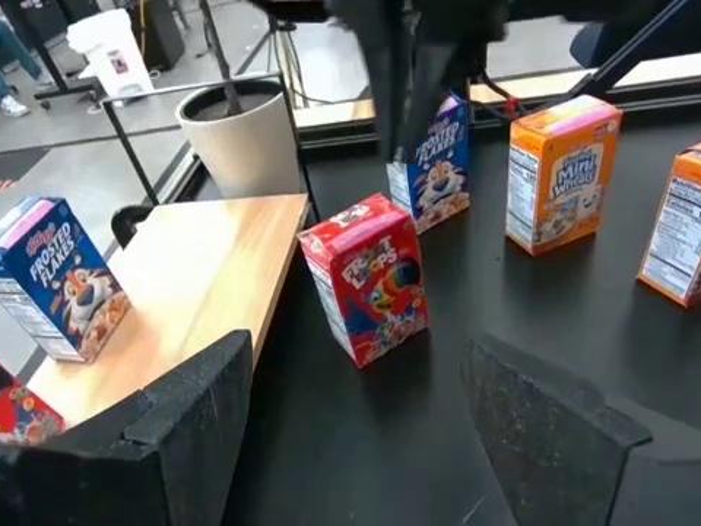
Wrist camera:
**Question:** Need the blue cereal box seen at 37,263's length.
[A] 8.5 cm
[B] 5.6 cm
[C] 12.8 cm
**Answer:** [C] 12.8 cm

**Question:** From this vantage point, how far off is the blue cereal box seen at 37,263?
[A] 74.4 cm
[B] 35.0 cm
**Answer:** [B] 35.0 cm

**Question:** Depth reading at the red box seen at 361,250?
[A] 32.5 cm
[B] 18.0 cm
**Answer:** [A] 32.5 cm

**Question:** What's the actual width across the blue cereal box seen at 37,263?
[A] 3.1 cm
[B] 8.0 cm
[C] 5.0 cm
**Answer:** [B] 8.0 cm

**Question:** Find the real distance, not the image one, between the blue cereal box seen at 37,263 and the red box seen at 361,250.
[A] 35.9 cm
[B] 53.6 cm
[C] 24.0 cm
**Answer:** [C] 24.0 cm

